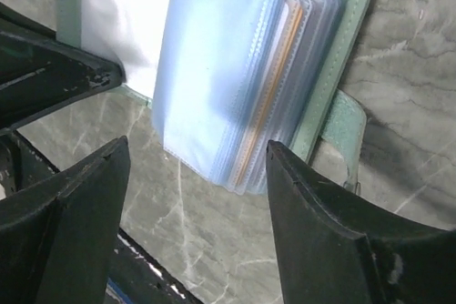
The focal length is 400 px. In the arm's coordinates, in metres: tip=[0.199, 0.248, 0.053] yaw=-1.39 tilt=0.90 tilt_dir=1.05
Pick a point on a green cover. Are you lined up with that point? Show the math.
Green cover: pixel (341, 118)
Going straight down, the gripper lands at: (234, 130)
Offset right in the picture: about 0.036 m
Offset up in the picture: about 0.010 m
Picture right, in the arm's axes = (cos(yaw), sin(yaw)) = (cos(-1.39), sin(-1.39)) = (0.180, -0.984)
Picture up, in the arm's axes = (-sin(yaw), cos(yaw)) = (0.984, 0.180)
Move = offset right * picture right + offset up * picture up = 0.036 * (0.180, -0.984) + 0.010 * (0.984, 0.180) = (0.016, -0.034) m
Target = tip + move = (0.199, 0.248) + (0.016, -0.034) = (0.215, 0.214) m
Length of the move = sqrt(0.016^2 + (-0.034)^2) = 0.038 m
Lined up (within 0.02 m)? 0.038 >= 0.02, so no
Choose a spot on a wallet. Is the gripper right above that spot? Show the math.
Wallet: pixel (224, 15)
Going straight down, the gripper lands at: (234, 130)
Offset right in the picture: about -0.005 m
Offset up in the picture: about 0.047 m
Picture right, in the arm's axes = (cos(yaw), sin(yaw)) = (cos(-1.39), sin(-1.39)) = (0.180, -0.984)
Picture up, in the arm's axes = (-sin(yaw), cos(yaw)) = (0.984, 0.180)
Move = offset right * picture right + offset up * picture up = -0.005 * (0.180, -0.984) + 0.047 * (0.984, 0.180) = (0.045, 0.013) m
Target = tip + move = (0.199, 0.248) + (0.045, 0.013) = (0.244, 0.261) m
Length of the move = sqrt(0.045^2 + 0.013^2) = 0.047 m
Lined up (within 0.02 m)? 0.047 >= 0.02, so no
